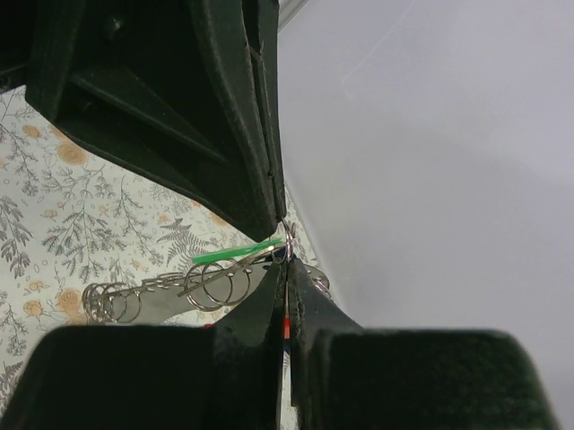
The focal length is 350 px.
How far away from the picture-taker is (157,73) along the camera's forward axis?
0.097m

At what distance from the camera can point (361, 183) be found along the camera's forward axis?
77.1 centimetres

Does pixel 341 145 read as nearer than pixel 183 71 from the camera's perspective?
No

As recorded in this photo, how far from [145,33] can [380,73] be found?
2.341 feet

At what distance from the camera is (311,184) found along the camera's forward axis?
0.855 metres

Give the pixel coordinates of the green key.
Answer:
(234, 253)

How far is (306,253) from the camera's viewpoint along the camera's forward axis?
826 millimetres

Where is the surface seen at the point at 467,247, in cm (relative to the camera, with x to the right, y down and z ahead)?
(33.1, 5.3, 65.0)

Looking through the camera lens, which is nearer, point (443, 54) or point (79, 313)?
point (79, 313)

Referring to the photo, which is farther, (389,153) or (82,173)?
(389,153)

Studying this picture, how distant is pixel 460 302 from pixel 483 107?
0.360 meters

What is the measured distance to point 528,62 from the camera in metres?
0.563

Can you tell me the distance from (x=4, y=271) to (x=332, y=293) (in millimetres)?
627

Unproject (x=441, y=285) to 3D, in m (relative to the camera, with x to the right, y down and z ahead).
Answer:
(0.298, 0.130, 0.687)

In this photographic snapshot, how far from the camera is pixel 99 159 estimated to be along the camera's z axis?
54.5 cm

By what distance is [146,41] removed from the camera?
91 mm

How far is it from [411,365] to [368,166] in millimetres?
753

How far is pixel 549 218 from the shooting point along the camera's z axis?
0.568 meters
